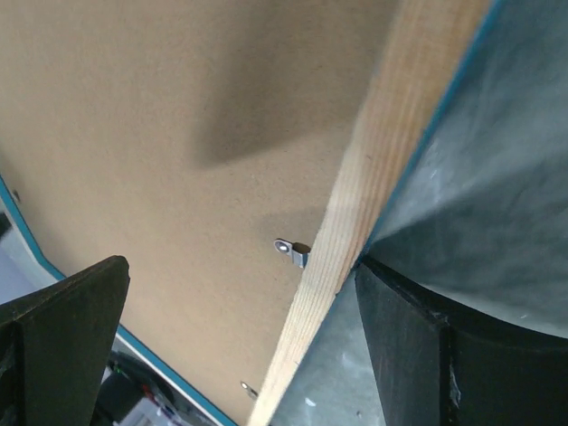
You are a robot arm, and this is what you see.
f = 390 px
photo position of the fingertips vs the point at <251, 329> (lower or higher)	Higher
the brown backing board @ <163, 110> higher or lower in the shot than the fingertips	Higher
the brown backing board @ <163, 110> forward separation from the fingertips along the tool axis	6 centimetres
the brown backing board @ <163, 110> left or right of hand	Left
